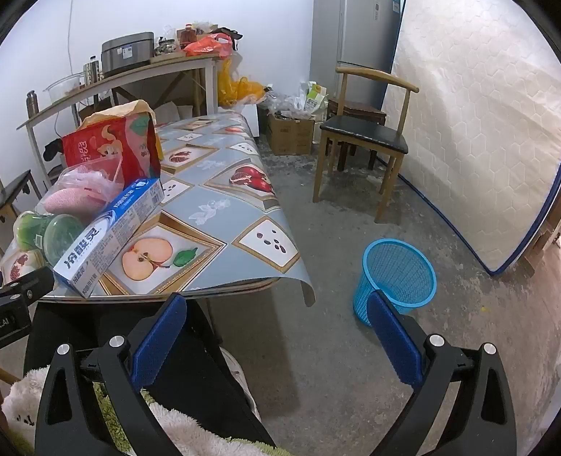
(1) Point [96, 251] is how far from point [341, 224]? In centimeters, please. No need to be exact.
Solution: Straight-line distance, point [341, 224] to point [96, 251]: 98 cm.
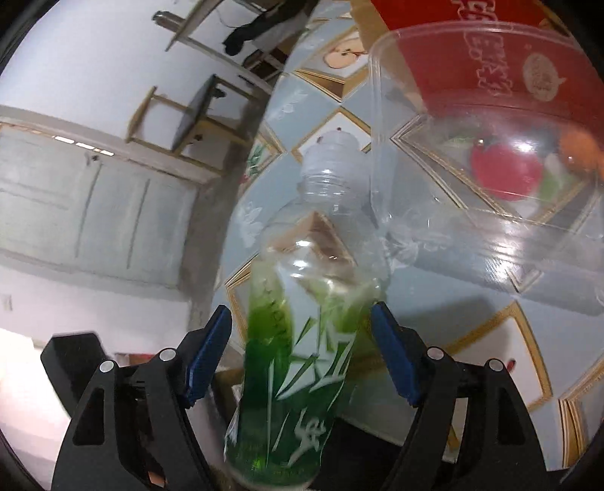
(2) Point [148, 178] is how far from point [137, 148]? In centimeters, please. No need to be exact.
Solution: Straight-line distance, point [137, 148] to point [148, 178]: 33 cm.
